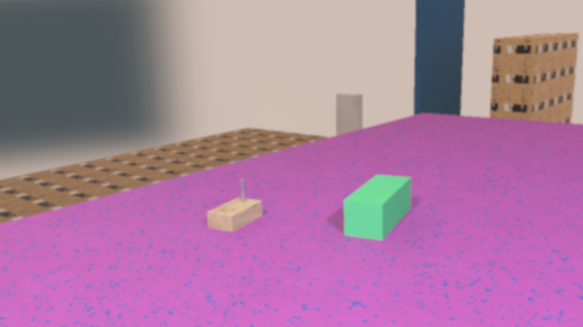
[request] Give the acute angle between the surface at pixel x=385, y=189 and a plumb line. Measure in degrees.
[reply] 90
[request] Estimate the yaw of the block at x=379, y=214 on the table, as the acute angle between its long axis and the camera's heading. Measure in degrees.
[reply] 25
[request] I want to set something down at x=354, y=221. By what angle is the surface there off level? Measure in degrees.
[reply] 90
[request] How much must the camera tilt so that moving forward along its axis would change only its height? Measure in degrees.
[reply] 77
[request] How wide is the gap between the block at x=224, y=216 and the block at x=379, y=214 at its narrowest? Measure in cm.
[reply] 12.0
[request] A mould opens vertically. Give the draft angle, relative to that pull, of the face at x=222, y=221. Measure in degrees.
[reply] 0
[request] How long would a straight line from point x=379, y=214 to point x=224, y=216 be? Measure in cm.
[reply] 18.0
